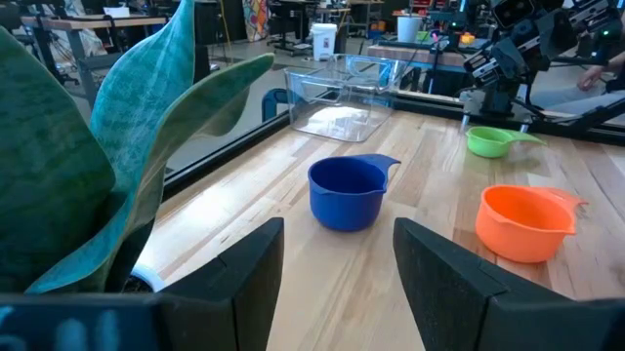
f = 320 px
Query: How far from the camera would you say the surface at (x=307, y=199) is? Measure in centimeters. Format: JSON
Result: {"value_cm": 39.5}
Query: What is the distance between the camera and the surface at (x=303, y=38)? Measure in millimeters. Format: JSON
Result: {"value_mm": 5488}
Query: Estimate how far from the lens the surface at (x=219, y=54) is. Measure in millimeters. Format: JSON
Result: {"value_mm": 4765}
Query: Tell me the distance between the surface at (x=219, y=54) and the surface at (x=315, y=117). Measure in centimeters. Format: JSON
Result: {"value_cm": 478.7}
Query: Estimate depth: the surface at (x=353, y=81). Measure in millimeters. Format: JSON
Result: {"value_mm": 513}
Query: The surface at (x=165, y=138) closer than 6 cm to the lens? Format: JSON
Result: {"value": false}
